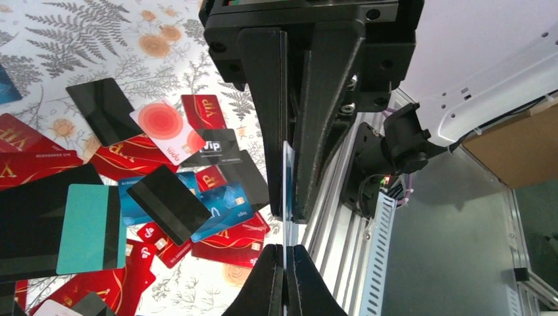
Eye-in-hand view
Q1. A curtain is lowered over the photo from its top edge. Which of the blue VIP card @ (224, 200) or the black card @ (99, 99) gets covered first?
A1. the black card

Q2. Which direction, left or right, would a camera pan that heads away from the black card @ (99, 99)?
A2. right

Q3. If the blue VIP card @ (224, 200) and the black card @ (99, 99) are sorted by x with reverse=True, which ends up last, the blue VIP card @ (224, 200) or the black card @ (99, 99)?
A3. the black card

